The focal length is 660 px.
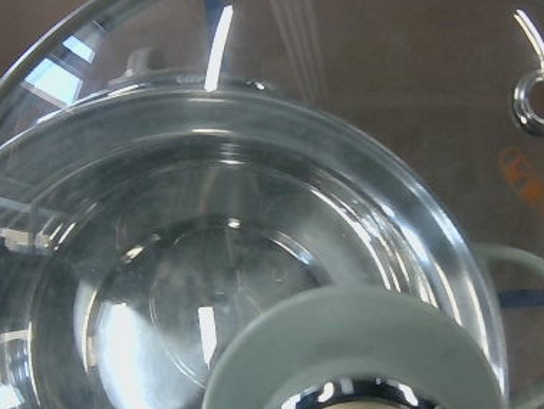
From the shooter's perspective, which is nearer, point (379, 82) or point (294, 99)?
point (294, 99)

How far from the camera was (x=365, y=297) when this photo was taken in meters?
0.151

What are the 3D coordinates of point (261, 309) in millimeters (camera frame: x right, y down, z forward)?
(-4, 38, 241)

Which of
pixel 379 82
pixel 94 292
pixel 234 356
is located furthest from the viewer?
pixel 379 82

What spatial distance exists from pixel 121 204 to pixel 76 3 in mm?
194

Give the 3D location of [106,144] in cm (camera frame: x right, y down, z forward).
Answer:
(-5.1, -1.8, 20.8)

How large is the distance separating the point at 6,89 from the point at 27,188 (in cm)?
3.2

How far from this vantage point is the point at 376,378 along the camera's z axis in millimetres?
130

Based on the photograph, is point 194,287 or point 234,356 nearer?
point 234,356

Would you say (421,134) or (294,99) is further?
(421,134)

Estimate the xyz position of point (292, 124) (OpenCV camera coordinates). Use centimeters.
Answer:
(0.7, -2.8, 22.9)

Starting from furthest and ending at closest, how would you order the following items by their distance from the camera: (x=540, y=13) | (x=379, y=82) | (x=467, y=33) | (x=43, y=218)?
(x=379, y=82), (x=467, y=33), (x=43, y=218), (x=540, y=13)

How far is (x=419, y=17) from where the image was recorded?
0.343 metres

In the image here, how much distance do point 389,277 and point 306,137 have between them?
2.45 inches

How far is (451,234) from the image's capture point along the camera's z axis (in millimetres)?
240

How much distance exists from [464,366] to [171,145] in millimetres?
120

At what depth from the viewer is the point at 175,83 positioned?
0.680 ft

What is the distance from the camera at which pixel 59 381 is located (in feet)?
0.739

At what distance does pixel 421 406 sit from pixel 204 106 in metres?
0.125

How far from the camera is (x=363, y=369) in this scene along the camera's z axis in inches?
5.69

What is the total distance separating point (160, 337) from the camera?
246 mm

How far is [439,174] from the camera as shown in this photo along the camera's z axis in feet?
1.234

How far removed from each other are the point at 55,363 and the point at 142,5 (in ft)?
0.394
